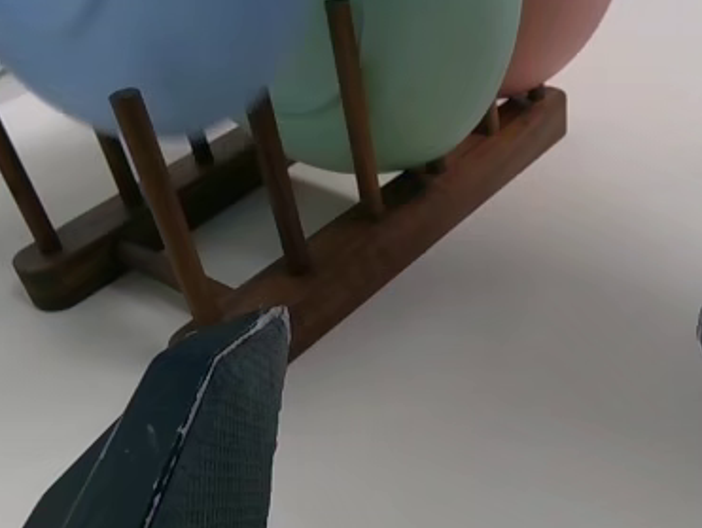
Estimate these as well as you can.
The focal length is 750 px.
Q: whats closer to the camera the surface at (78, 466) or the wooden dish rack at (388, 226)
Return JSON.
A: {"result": "surface at (78, 466)"}
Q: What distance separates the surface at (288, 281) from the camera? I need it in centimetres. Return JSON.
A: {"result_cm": 25.3}
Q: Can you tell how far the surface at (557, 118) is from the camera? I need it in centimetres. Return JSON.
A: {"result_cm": 33.9}
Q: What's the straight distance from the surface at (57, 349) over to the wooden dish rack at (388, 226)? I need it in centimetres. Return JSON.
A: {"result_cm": 12.4}
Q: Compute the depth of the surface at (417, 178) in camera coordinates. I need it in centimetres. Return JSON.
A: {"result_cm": 29.3}
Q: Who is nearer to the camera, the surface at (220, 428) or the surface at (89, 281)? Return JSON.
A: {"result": "surface at (220, 428)"}
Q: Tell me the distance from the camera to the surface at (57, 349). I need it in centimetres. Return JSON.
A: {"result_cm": 27.1}
